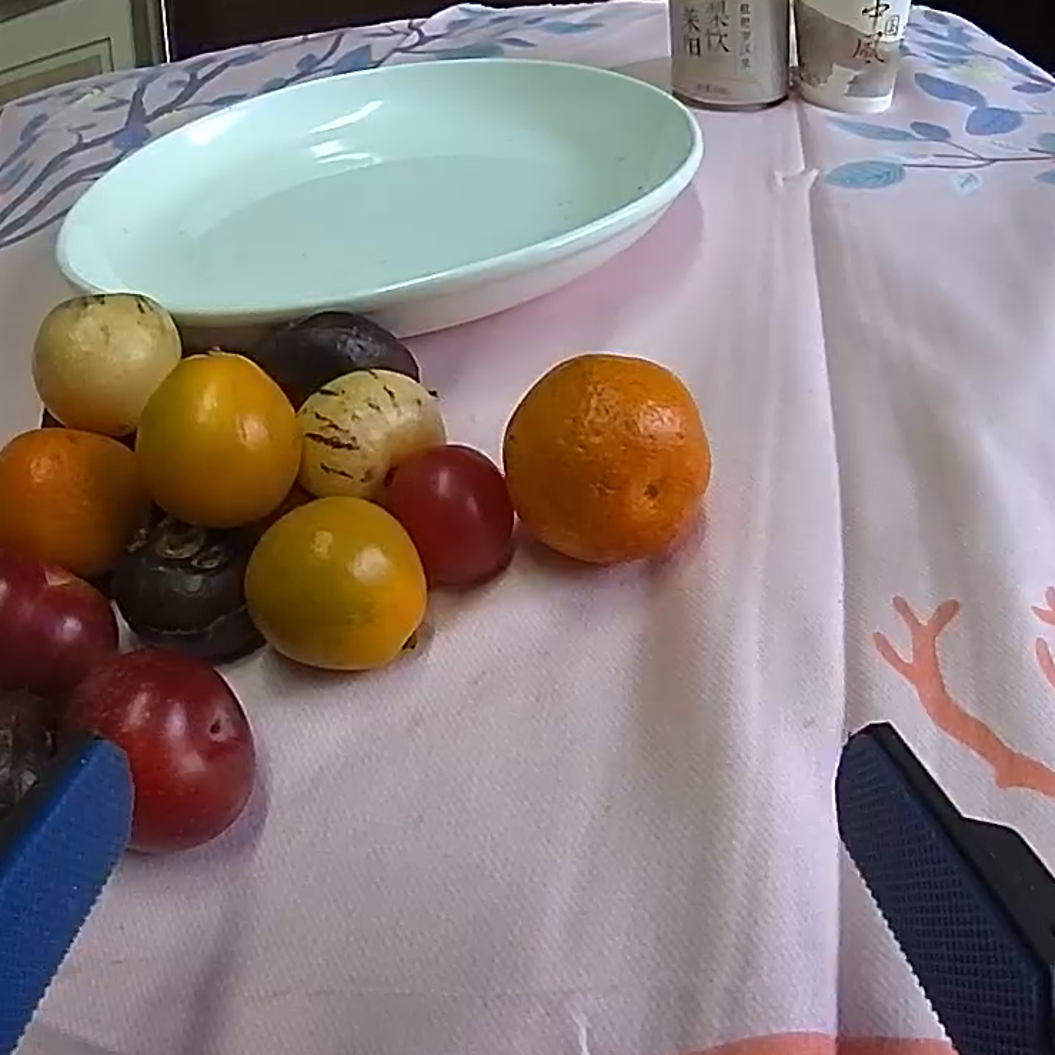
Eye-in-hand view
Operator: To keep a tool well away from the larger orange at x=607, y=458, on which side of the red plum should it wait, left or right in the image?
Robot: left
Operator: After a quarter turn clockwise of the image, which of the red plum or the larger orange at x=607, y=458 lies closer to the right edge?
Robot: the larger orange
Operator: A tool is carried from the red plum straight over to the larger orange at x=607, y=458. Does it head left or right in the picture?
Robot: right
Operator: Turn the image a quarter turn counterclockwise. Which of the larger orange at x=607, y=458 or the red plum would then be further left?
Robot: the larger orange
